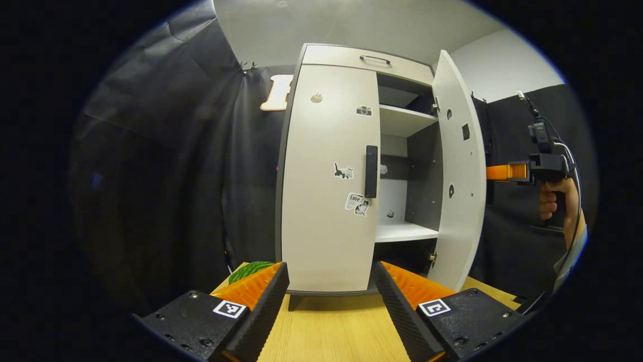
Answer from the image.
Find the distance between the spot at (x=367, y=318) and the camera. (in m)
I'd say 0.430m.
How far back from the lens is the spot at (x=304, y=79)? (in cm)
Approximately 45.7cm.
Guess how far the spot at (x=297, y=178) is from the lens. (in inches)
Estimated at 17.1in.
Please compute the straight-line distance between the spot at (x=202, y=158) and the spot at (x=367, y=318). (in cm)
It's about 97.1cm.
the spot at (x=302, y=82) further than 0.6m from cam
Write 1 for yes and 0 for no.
0
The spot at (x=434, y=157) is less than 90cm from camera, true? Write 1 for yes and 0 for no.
1
